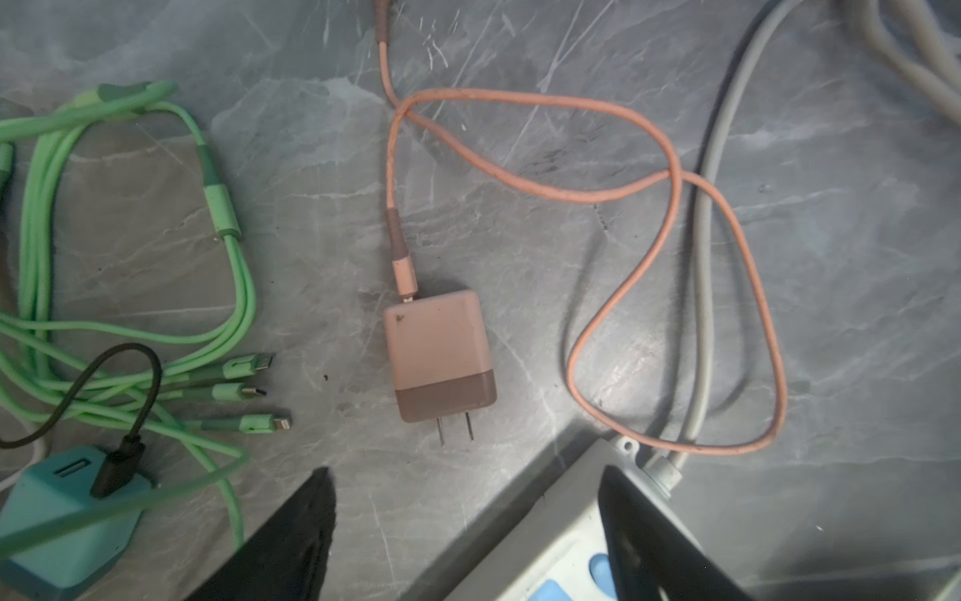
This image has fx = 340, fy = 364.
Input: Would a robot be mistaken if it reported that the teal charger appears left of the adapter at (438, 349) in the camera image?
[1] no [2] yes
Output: 1
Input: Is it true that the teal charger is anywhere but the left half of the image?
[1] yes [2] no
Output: 2
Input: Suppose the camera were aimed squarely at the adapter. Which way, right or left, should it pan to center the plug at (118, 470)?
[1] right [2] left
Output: 2
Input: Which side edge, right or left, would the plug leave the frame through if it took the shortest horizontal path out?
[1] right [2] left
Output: 2
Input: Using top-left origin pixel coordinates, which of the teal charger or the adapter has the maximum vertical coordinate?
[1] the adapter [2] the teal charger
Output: 2
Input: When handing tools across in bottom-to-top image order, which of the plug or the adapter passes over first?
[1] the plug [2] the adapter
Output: 1
